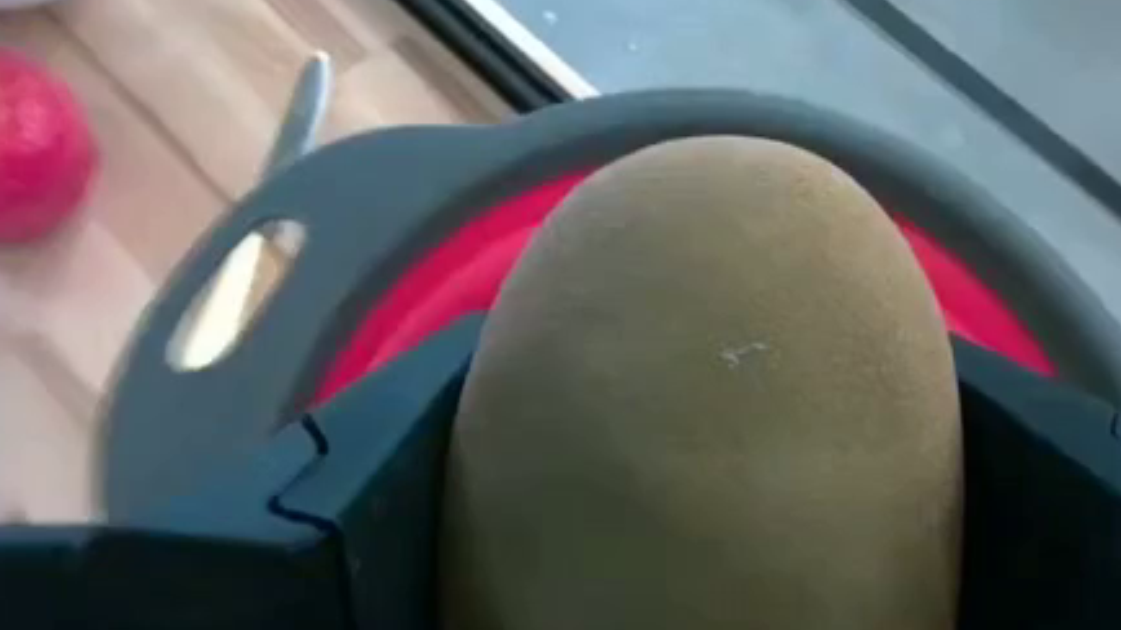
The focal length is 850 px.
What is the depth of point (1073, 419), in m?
0.074
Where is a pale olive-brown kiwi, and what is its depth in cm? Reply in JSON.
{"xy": [703, 504], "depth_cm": 7.0}
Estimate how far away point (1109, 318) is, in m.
0.193
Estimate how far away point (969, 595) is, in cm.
8.3
